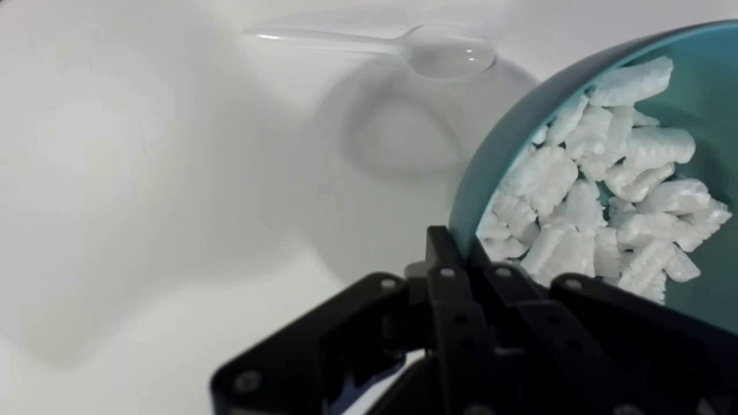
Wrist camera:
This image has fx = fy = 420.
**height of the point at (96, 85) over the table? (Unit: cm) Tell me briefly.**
Relative to the table, the height of the point at (96, 85) is 0.0 cm.

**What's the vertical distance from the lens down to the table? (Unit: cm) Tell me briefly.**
The camera is 26.2 cm above the table.

